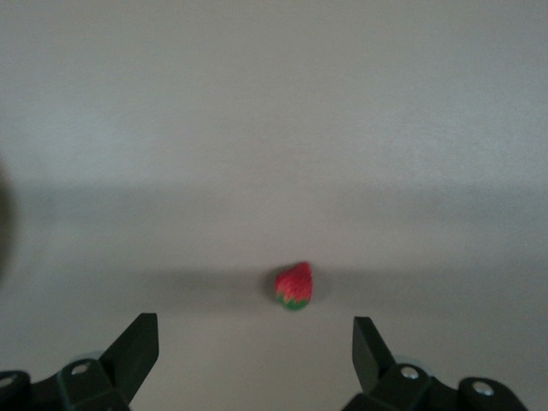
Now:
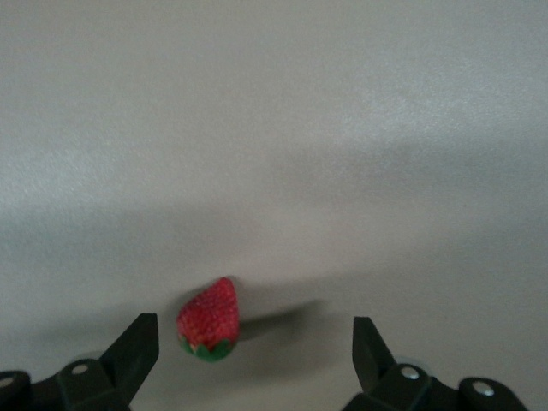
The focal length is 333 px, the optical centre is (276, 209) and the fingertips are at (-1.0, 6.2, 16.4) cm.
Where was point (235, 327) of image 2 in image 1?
[310, 293]
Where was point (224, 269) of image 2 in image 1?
[304, 256]
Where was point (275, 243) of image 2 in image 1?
[339, 245]
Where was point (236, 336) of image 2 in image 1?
[309, 299]
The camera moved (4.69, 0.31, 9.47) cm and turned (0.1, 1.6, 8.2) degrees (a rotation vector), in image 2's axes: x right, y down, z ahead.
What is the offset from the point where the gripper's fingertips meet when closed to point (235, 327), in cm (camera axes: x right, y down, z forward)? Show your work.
Match in image 1: (310, 293)
Lens distortion: small
Corrected for the turn = (310, 293) rotated by (-0.1, -1.6, -8.2) degrees = (312, 288)
Parallax in x = 312 - 235 = 77 px
Pixels from centre = 312 - 276 = 36 px
Depth = (focal length * move right - pixels from centre * move ahead) / parallax = (333 * 4.69 - 36 * 9.47) / 77 = (1561.77 - 340.92) / 77 = 1220.85 / 77 = 15.9 cm
Right of the camera = (x - centre x) * depth / focal length = (235 - 276) * 15.9 / 333 = -2.0 cm
Down from the camera = (y - centre y) * depth / focal length = (327 - 209) * 15.9 / 333 = 5.6 cm
From the fingertips = (right, down, depth) - fingertips = (-2.0, 5.6, 15.9) - (-1.0, 6.2, 16.4) = (-1.0, -0.6, -0.5) cm
Between the fingers? yes
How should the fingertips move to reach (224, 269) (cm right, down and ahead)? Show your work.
Match in image 1: (304, 256)
Lens distortion: small
Corrected for the turn = (304, 256) rotated by (-0.1, -1.6, -8.2) degrees = (301, 253)
Parallax in x = 301 - 224 = 77 px
Pixels from centre = 301 - 276 = 25 px
Depth = (focal length * move right - pixels from centre * move ahead) / parallax = (333 * 4.69 - 25 * 9.47) / 77 = (1561.77 - 236.75) / 77 = 1325.02 / 77 = 17.2 cm
Right of the camera = (x - centre x) * depth / focal length = (224 - 276) * 17.2 / 333 = -2.7 cm
Down from the camera = (y - centre y) * depth / focal length = (269 - 209) * 17.2 / 333 = 3.1 cm
From the fingertips = (right, down, depth) - fingertips = (-2.7, 3.1, 17.2) - (-1.0, 6.2, 16.4) = (-1.7, -3.1, 0.8) cm
Between the fingers? no
